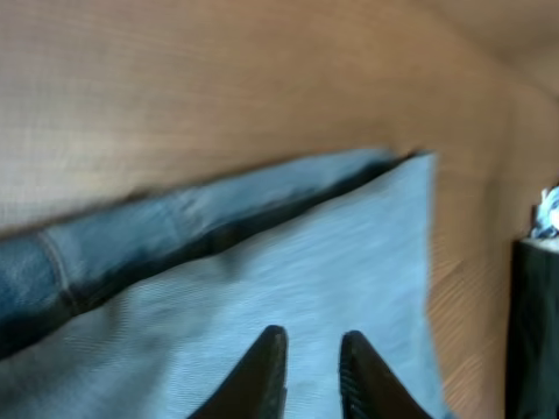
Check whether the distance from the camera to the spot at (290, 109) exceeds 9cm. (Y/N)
Y.
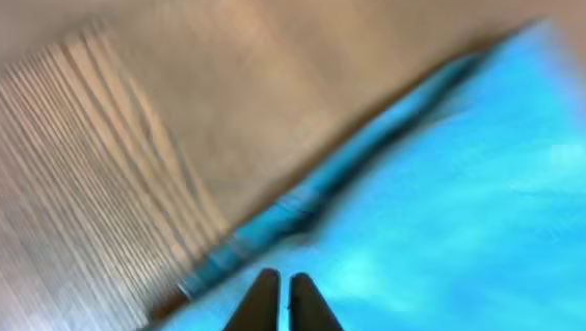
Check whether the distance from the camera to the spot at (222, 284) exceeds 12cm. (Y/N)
Y.
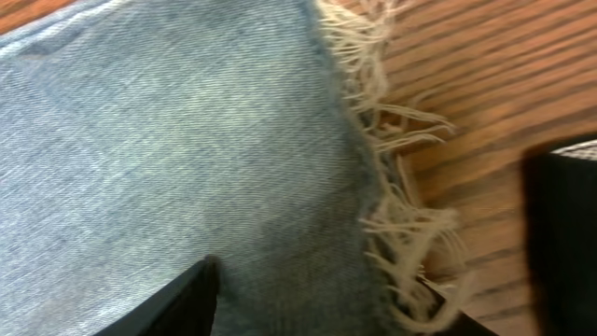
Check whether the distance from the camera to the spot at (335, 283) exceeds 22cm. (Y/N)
N.
